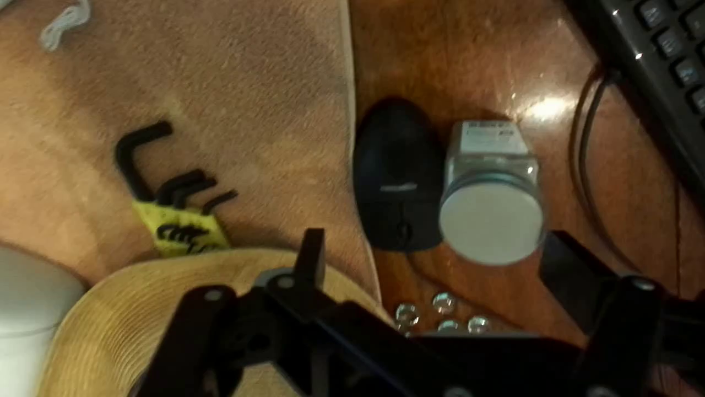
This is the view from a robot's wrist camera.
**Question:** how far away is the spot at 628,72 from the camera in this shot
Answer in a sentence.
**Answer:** The camera is 220mm from the spot at 628,72.

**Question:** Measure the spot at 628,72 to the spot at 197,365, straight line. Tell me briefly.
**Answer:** Around 249mm, point to point.

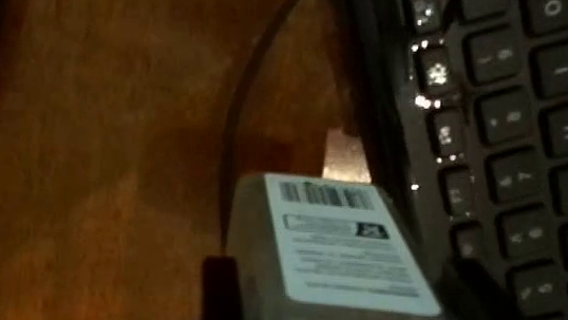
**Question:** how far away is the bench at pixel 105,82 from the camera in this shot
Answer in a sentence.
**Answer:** The camera is 257mm from the bench at pixel 105,82.

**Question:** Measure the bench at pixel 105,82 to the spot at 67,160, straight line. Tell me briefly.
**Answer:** Around 30mm, point to point.

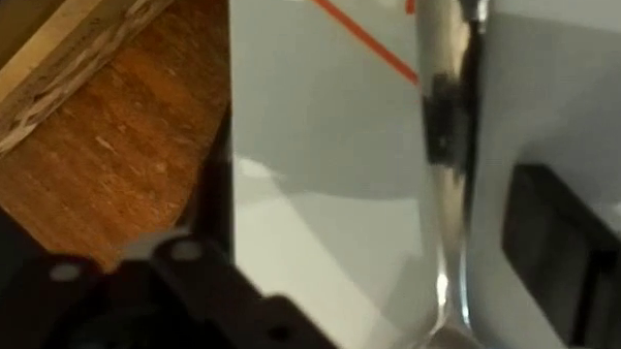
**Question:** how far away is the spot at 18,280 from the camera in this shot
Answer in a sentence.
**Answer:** The camera is 111mm from the spot at 18,280.

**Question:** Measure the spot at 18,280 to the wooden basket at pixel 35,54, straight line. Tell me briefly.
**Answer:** Around 225mm, point to point.

